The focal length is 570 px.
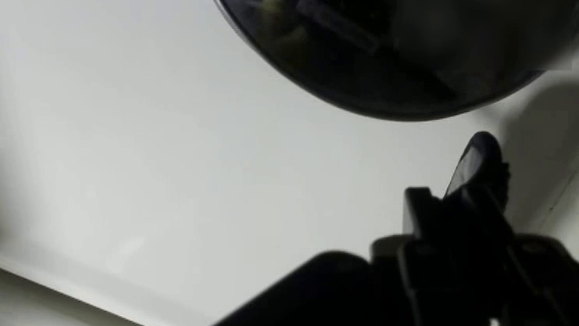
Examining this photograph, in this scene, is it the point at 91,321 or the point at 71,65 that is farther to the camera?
the point at 91,321

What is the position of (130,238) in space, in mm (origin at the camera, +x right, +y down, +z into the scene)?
(-97, 46, 367)

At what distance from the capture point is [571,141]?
0.39 metres

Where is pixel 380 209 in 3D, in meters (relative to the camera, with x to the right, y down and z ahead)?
(0.062, 0.031, 0.384)

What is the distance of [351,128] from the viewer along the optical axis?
0.37 meters

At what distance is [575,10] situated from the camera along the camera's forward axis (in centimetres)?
26.1

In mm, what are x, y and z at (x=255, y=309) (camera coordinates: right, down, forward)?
(-6, 27, 107)

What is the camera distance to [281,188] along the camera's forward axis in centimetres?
37.1

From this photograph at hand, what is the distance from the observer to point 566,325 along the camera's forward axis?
0.297 feet

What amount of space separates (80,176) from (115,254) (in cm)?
5.3

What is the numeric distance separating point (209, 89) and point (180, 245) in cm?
10.1

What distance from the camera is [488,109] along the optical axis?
0.38m

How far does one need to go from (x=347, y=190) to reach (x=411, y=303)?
0.912ft

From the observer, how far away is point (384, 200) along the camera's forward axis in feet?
1.25

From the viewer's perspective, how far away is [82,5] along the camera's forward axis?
13.04 inches

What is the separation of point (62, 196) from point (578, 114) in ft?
1.12

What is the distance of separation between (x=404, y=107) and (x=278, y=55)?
0.189 ft

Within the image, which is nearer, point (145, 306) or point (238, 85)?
point (238, 85)

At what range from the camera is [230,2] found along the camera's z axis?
235mm

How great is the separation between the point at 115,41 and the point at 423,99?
18.5cm

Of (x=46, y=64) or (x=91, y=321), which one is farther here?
(x=91, y=321)
